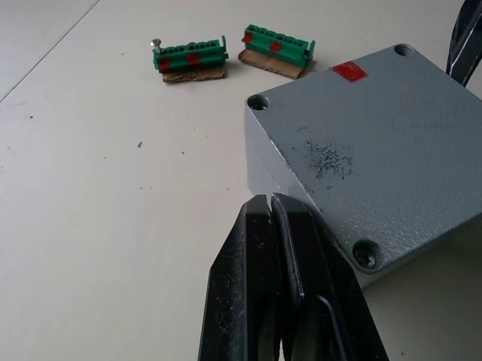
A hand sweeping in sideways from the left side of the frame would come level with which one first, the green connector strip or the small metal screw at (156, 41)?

The small metal screw.

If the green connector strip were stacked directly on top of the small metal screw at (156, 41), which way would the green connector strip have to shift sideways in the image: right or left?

Left.

